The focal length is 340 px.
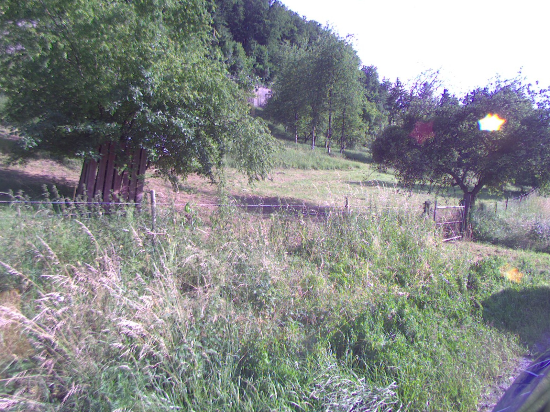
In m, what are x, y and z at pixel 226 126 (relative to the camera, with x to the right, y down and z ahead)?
(-1.22, -1.93, 8.53)

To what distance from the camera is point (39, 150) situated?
26.4ft

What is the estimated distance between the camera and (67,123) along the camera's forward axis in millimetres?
7043

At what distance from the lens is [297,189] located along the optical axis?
906 inches

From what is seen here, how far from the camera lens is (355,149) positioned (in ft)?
204

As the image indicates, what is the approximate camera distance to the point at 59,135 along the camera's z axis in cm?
728

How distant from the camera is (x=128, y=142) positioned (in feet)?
25.6

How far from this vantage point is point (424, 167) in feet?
51.1

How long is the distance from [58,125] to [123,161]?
1.45 m

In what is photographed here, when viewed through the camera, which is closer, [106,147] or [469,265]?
[469,265]

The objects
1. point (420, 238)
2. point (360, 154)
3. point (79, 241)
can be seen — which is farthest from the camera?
point (360, 154)

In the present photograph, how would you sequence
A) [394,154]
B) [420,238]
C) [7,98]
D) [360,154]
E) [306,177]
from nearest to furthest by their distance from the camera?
1. [7,98]
2. [420,238]
3. [394,154]
4. [306,177]
5. [360,154]

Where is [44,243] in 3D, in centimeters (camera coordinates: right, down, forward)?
(-234, 37, 338)

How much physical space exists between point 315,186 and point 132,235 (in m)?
21.6

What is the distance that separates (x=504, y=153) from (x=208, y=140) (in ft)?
43.2

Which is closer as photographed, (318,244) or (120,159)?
(318,244)

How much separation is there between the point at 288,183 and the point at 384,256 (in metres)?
18.2

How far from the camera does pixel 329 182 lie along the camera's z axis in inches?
1110

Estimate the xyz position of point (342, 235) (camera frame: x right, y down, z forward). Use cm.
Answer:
(124, 52, 633)

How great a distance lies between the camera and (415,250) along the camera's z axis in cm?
724

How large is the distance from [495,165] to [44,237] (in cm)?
1659

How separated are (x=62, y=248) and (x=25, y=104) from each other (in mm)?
5023

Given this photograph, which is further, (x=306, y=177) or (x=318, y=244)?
(x=306, y=177)
